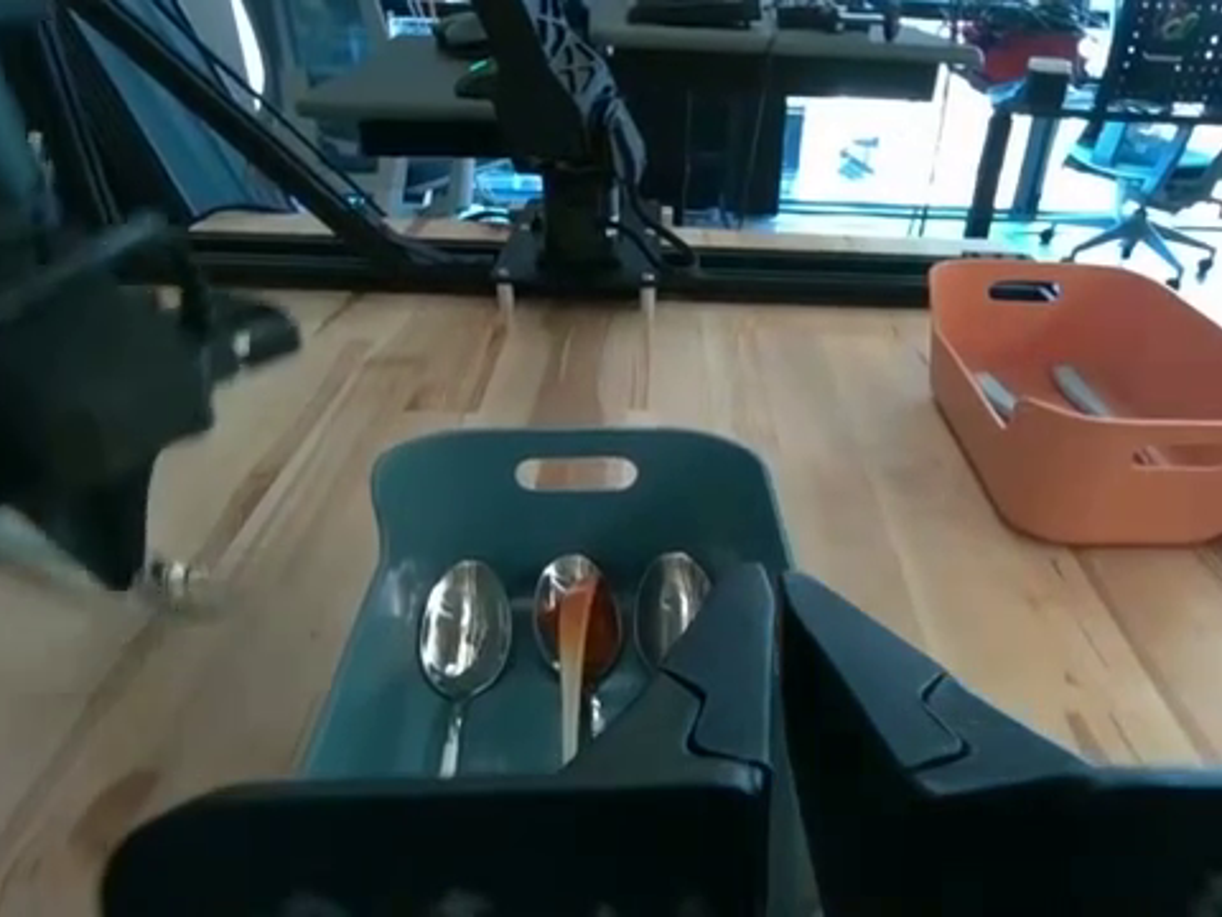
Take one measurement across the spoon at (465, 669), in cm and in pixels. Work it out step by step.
Actual span ≈ 2.9 cm
Opposite edges: (421, 669), (502, 669)
Span in the image = 502 - 421 = 81 px
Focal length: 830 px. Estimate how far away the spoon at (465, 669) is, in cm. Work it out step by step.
Distance from the camera = focal length * actual span / span in the image = 830 * 2.9 / 81 = 29.7 cm
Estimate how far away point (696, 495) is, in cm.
33.2
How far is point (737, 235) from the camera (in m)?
0.759
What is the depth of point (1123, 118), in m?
2.034
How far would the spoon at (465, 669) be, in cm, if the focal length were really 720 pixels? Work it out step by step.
Distance from the camera = focal length * actual span / span in the image = 720 * 2.9 / 81 = 25.8 cm
